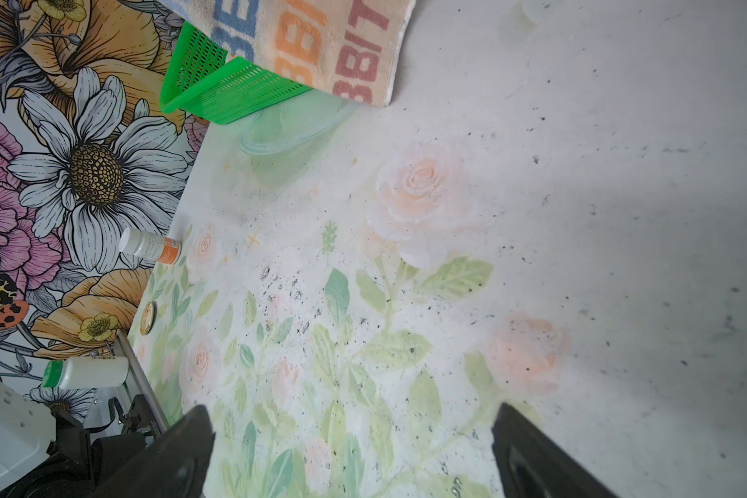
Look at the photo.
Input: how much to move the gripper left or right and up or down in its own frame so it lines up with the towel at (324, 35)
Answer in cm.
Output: 2.3 cm left, then 14.3 cm up.
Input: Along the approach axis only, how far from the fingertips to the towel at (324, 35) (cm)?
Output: 27.7 cm.
